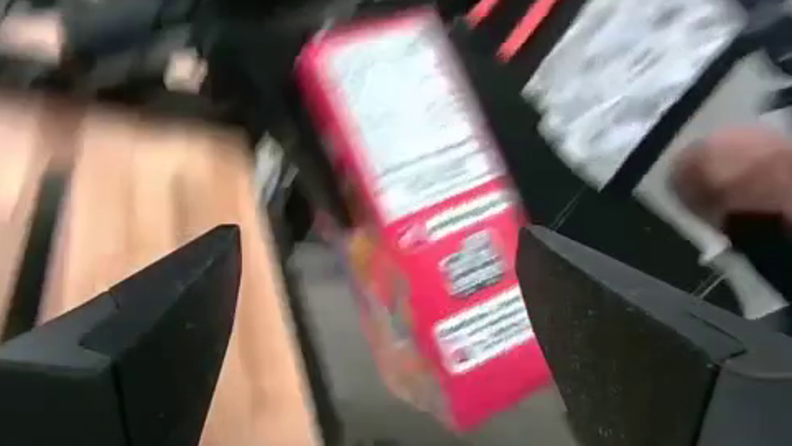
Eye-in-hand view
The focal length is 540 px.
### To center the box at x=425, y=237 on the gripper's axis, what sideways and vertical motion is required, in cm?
To line the gripper up with the box at x=425, y=237 in its own frame, it should move 1.7 centimeters to the right and 2.5 centimeters down.

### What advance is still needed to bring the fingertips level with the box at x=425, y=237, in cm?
For the fingertips to be even with the box at x=425, y=237, the arm must advance 5.3 centimeters.

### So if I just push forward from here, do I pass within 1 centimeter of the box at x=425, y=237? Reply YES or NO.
NO

